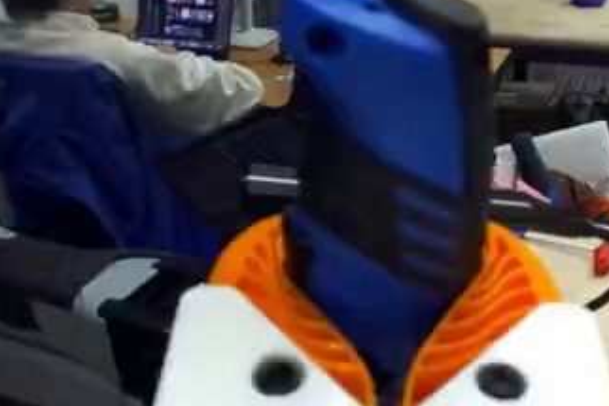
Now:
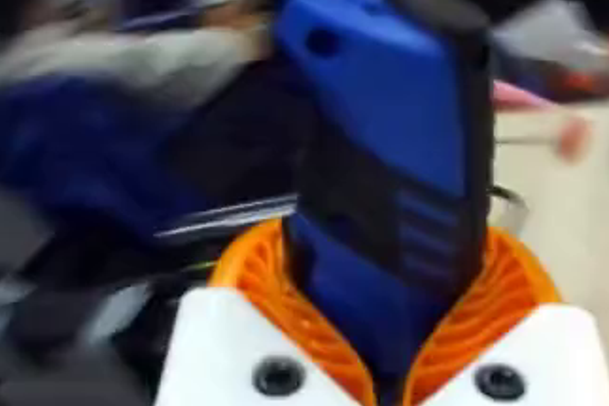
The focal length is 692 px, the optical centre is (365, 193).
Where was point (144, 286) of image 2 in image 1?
[148, 262]
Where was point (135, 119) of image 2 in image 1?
[139, 127]
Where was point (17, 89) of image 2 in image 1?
[31, 63]
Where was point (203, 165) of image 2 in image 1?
[203, 185]
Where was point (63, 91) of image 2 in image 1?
[78, 77]
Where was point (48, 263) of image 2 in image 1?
out of view
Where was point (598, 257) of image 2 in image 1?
out of view
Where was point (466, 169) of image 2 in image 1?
on the gripper
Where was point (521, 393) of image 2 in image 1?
on the gripper
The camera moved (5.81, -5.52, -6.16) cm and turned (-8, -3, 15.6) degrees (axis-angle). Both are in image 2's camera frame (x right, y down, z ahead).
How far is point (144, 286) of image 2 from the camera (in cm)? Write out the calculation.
Match in image 1: (148, 262)
Lens distortion: small
Without the rotation = (148, 262) rotated by (8, 3, -15.6) degrees = (202, 216)
Shift in y = 216 - 286 = -70 px
Pixels from centre = 216 - 193 = 23 px
Depth = (focal length * move down - pixels from centre * move ahead) / shift = (692 * (-5.52) - 23 * (-6.16)) / (-70) = (-3819.84 - (-141.68)) / (-70) = -3678.16 / (-70) = 52.5 cm
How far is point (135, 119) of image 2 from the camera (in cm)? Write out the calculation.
Match in image 1: (139, 127)
Lens distortion: small
Without the rotation = (139, 127) rotated by (8, 3, -15.6) degrees = (152, 90)
Shift in y = 90 - 119 = -29 px
Pixels from centre = 90 - 193 = -103 px
Depth = (focal length * move down - pixels from centre * move ahead) / shift = (692 * (-5.52) - (-103) * (-6.16)) / (-29) = (-3819.84 - 634.48) / (-29) = -4454.32 / (-29) = 153.6 cm
